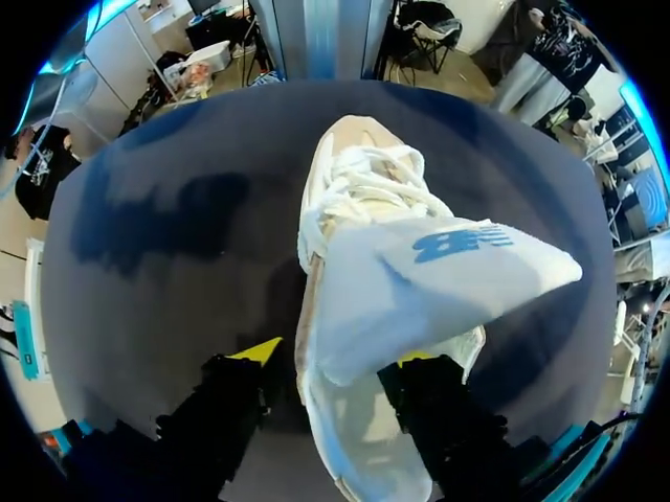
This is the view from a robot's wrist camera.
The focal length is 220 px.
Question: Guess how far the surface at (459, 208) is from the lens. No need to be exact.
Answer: Around 20 cm

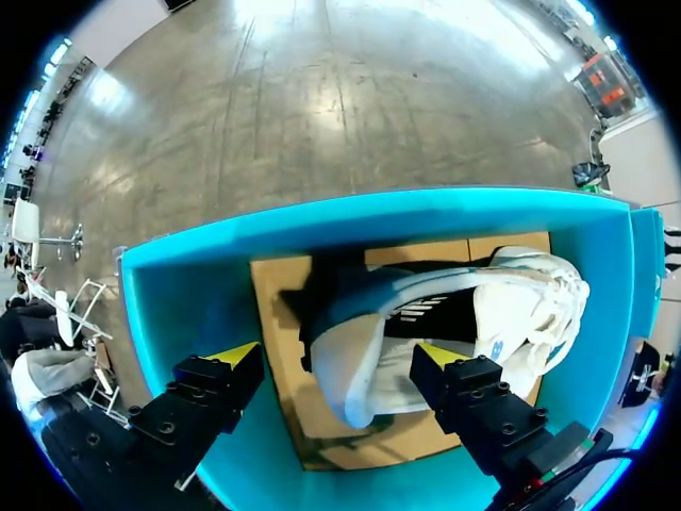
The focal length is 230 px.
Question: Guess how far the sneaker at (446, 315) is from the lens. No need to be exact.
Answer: Around 15 cm

